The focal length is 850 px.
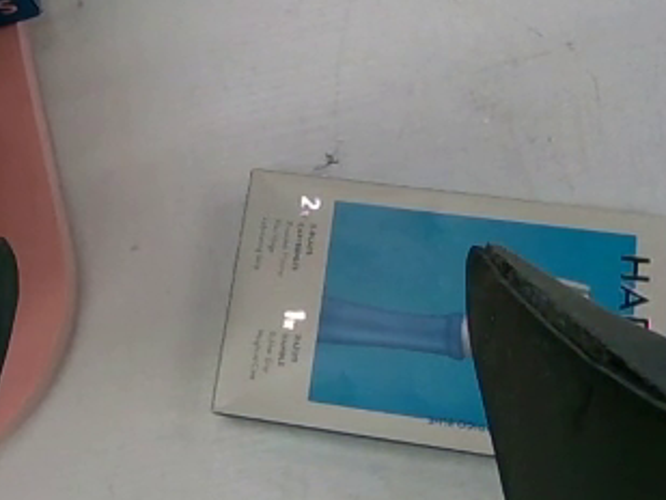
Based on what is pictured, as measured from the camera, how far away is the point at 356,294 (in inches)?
14.92

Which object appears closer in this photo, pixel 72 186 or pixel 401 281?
pixel 401 281

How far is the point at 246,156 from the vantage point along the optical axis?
43.0cm

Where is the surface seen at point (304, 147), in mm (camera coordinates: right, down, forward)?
(-15, -53, 430)

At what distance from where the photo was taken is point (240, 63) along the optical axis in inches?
17.39

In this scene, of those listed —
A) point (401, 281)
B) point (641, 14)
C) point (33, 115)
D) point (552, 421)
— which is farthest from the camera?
point (641, 14)

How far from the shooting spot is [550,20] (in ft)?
1.445

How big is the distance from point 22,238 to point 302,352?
5.72 inches

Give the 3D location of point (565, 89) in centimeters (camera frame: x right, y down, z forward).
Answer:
(11.7, -8.2, 43.1)

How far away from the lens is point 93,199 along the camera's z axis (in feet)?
1.404

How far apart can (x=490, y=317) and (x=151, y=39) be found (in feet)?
1.164

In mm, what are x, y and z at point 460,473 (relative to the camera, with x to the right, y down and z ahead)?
(56, 98, 393)

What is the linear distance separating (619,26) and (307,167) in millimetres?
177

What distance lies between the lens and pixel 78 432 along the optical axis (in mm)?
403

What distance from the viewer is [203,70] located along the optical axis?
442mm

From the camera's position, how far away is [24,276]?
393 mm

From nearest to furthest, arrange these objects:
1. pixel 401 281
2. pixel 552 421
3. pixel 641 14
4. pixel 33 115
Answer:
pixel 552 421 < pixel 401 281 < pixel 33 115 < pixel 641 14

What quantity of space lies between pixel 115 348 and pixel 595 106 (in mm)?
266

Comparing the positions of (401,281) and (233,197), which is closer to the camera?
(401,281)

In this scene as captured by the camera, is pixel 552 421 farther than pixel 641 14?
No

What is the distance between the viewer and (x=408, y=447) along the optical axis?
1.301 ft

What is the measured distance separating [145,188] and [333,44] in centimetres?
12.4

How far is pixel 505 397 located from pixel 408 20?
34.4 centimetres
